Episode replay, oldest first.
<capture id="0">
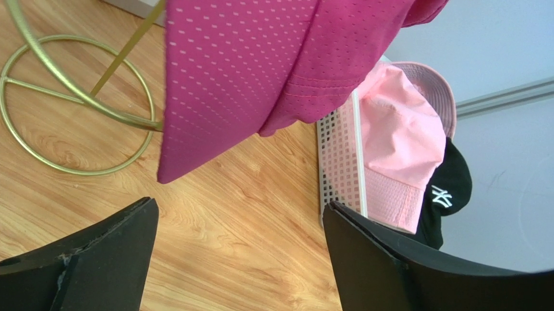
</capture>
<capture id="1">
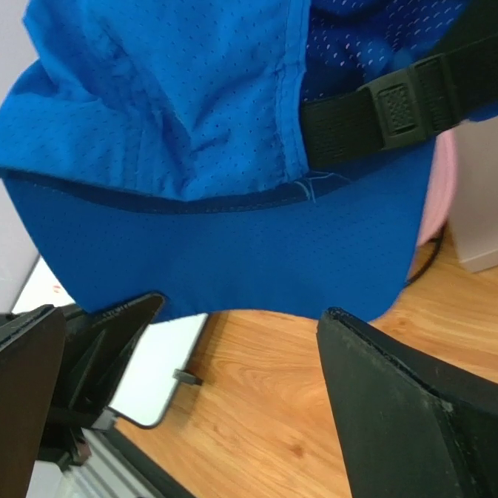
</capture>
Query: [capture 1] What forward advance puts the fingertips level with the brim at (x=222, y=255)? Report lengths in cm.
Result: 8.0
